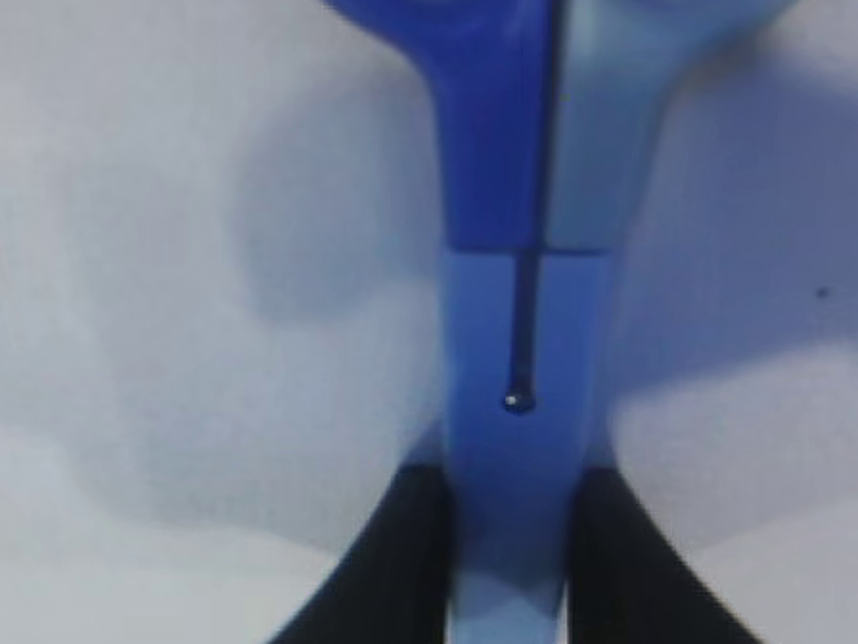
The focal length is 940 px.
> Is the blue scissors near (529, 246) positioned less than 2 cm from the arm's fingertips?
no
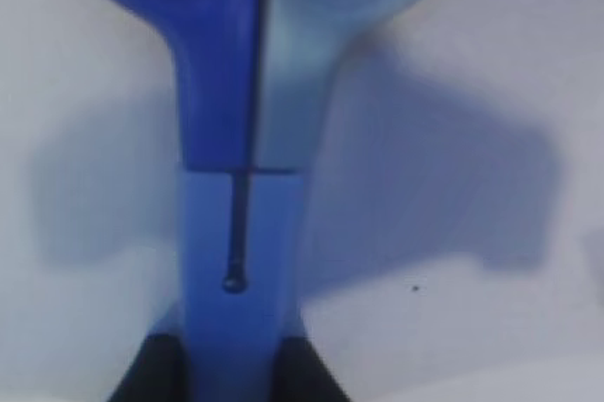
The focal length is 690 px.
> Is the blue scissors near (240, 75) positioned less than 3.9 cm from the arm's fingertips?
no
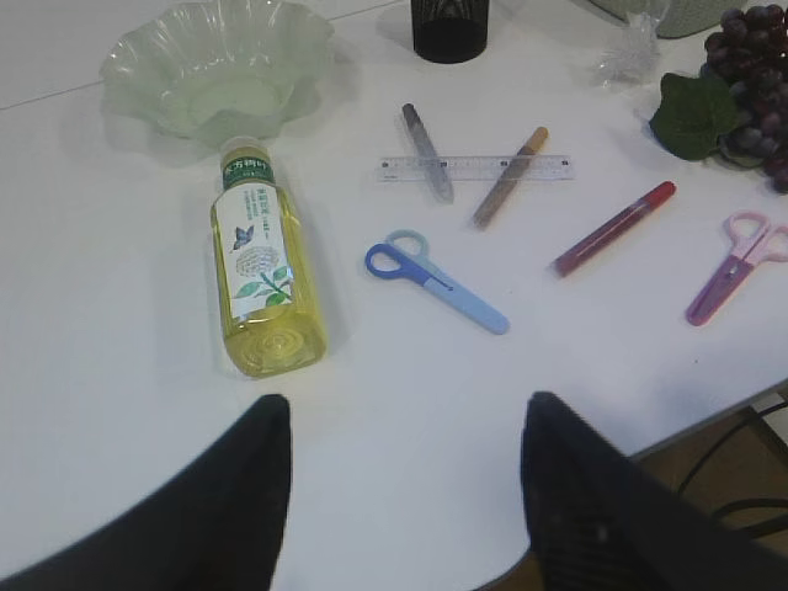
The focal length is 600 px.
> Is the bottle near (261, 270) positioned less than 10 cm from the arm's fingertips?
no
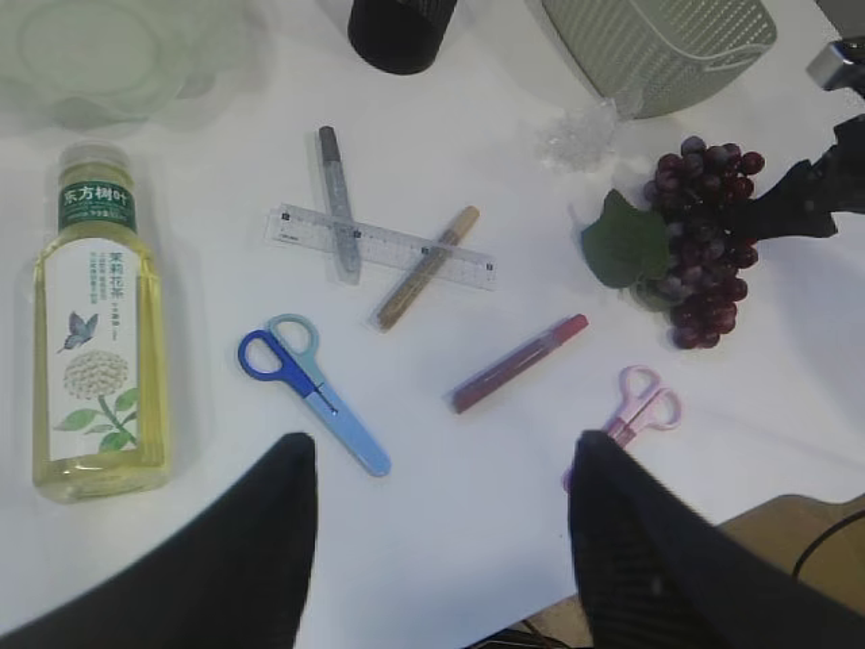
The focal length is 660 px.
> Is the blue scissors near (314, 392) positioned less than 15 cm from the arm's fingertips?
no
